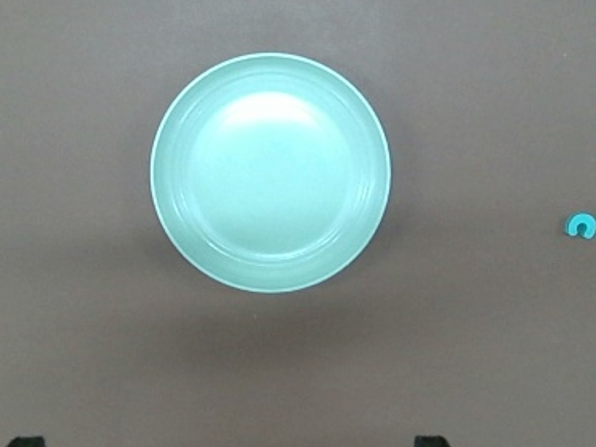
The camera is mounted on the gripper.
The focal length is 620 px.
| point [316, 354] depth (from camera) (centimeters) | 56.3 |
| green plate position in the image | [269, 173] |
| point [503, 231] distance from point [136, 170] (centimeters) | 32.4 |
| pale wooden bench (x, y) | no pale wooden bench in this image |
